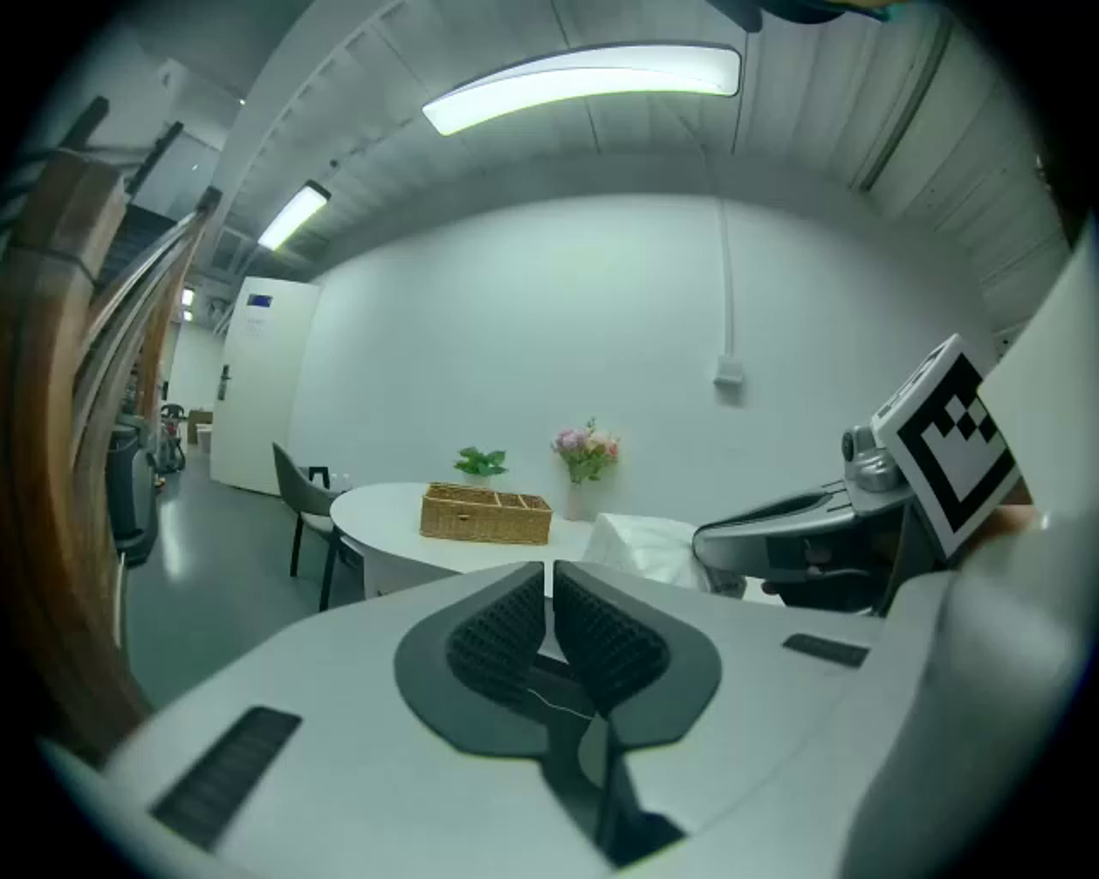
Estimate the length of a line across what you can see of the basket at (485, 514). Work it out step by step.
Actual size ≈ 30.7 cm
Edges: (419, 508), (549, 523)
Size in pixels = √((549 − 419)² + (523 − 508)²) = 131 px
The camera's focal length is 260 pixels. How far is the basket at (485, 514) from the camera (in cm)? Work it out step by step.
Depth = focal length × actual size / size in pixels = 260 × 30.7 / 131 = 60.9 cm
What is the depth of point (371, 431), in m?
1.345
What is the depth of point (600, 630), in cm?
7.2
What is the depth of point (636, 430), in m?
0.885
